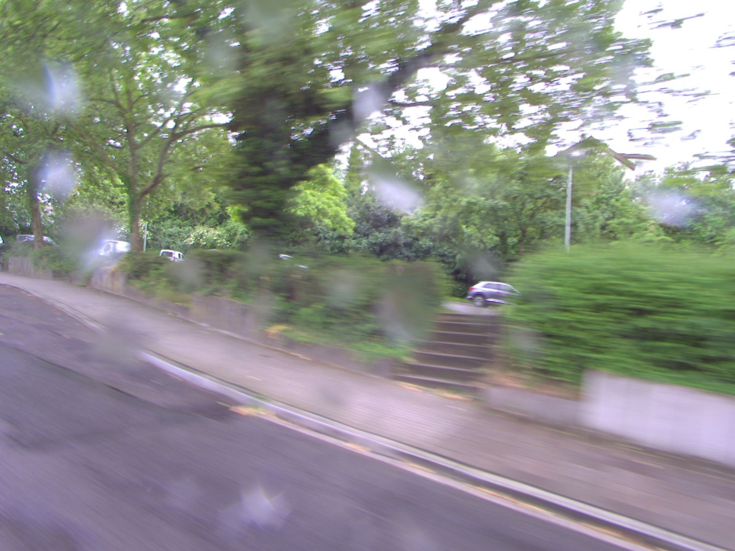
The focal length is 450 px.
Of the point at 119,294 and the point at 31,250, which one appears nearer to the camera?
the point at 119,294

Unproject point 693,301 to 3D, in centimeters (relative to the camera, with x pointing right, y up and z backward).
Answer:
(371, -28, -520)

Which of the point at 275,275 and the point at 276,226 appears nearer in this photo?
the point at 275,275

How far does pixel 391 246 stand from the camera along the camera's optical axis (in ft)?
154

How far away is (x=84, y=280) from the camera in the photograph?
675 inches

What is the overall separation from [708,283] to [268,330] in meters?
6.82

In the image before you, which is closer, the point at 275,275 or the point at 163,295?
the point at 275,275

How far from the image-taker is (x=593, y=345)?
19.3 feet

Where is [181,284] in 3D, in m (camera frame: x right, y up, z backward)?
(-5.27, -0.24, -12.78)

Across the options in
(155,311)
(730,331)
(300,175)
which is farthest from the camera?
(155,311)

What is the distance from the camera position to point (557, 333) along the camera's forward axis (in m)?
6.15

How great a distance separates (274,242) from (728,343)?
8239mm

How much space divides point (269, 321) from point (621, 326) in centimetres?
596

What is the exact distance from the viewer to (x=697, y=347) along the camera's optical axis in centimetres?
545

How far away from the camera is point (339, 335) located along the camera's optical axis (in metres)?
7.90

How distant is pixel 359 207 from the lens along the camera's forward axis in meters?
50.4

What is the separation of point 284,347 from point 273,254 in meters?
2.78

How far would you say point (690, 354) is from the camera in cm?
534

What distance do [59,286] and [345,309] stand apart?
13.9 metres

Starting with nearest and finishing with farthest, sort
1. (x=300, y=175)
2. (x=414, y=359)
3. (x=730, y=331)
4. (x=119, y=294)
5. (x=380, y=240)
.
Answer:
1. (x=730, y=331)
2. (x=414, y=359)
3. (x=300, y=175)
4. (x=119, y=294)
5. (x=380, y=240)

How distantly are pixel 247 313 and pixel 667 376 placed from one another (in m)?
7.08

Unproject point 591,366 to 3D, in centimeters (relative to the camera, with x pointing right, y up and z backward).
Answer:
(304, -120, -617)

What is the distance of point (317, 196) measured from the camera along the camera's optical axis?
33638mm
